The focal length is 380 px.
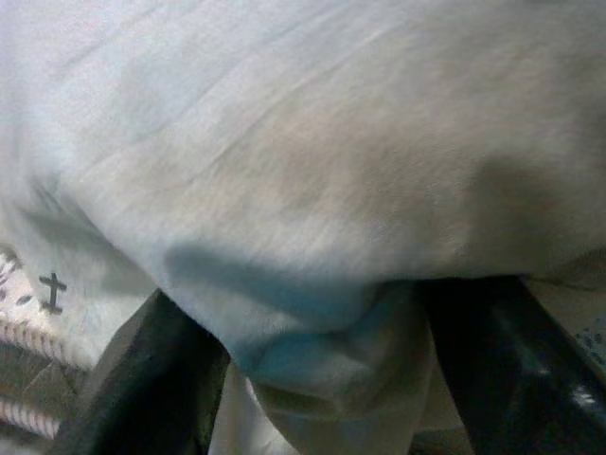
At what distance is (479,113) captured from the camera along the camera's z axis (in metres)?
0.060

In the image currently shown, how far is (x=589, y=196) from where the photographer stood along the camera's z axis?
2.41 inches

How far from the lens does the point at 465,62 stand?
2.47 inches

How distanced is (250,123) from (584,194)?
5.5cm

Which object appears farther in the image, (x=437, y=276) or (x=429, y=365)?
(x=429, y=365)

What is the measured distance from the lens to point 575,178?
0.060 m

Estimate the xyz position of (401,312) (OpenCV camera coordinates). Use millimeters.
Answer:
(18, 16, 71)

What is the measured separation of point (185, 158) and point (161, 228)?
0.013 metres

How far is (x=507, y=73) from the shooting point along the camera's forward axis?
6.2 centimetres

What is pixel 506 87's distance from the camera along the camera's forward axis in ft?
0.203

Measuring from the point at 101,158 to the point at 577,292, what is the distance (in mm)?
94

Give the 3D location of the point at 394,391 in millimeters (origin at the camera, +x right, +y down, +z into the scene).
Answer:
(20, 38, 87)

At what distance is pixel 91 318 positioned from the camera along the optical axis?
0.143 m

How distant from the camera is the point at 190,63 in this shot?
2.99 inches

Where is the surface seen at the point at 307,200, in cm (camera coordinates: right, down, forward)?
(0.0, -0.4, 6.0)

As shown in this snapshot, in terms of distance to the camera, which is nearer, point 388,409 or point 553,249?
point 553,249

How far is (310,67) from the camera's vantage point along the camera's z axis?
0.221ft

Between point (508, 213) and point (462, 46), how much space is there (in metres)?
0.028

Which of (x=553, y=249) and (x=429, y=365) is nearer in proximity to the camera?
(x=553, y=249)

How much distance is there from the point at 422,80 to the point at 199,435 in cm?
7.1
